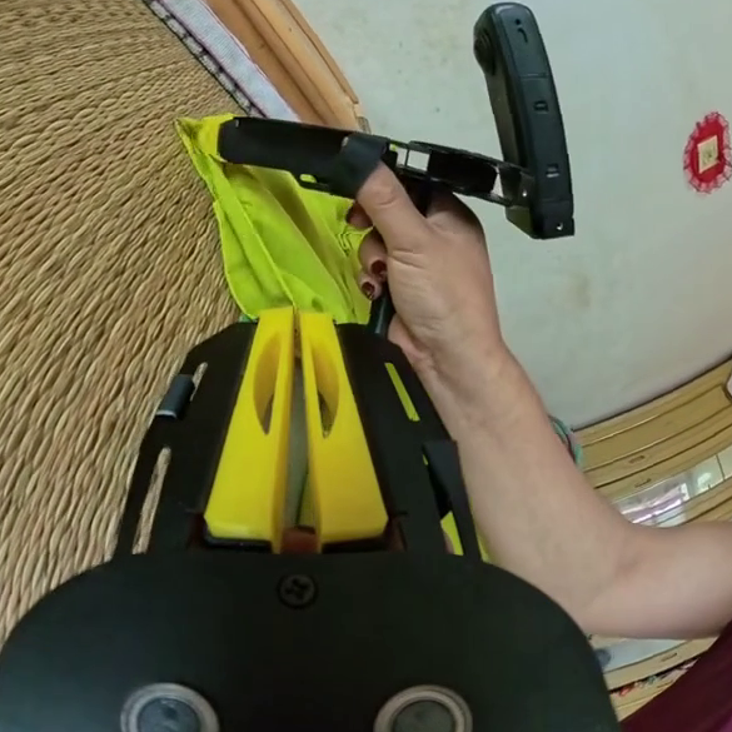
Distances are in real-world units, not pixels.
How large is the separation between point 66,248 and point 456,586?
0.220 meters

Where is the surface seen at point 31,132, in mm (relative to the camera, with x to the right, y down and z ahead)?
(-191, -135, 111)

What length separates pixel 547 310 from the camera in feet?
5.114

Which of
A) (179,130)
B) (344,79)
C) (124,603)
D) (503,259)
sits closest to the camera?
(124,603)

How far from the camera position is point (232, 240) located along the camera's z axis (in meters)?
0.266

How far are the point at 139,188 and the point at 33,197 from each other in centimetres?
8.9

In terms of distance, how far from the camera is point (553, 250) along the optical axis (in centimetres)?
129.2

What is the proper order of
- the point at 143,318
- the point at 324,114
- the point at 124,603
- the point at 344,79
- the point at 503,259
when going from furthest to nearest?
the point at 503,259, the point at 344,79, the point at 324,114, the point at 143,318, the point at 124,603

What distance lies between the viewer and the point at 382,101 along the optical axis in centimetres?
85.2

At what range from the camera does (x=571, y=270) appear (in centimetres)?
137.3

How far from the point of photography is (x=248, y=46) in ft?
1.297

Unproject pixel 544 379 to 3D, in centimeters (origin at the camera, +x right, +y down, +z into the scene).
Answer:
(108.9, 10.1, 202.7)

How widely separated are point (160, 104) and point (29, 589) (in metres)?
0.374

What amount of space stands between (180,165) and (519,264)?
4.525 ft

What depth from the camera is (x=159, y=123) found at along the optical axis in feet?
0.732

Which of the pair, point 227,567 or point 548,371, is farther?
point 548,371

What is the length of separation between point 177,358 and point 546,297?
162.8 centimetres

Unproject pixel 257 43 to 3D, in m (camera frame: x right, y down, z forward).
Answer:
(-0.150, -0.516, 0.392)

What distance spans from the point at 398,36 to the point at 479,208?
619 mm

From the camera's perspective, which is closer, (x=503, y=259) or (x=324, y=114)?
(x=324, y=114)

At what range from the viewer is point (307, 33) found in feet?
2.095

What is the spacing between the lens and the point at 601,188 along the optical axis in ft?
3.506

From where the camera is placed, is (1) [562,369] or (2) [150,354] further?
(1) [562,369]
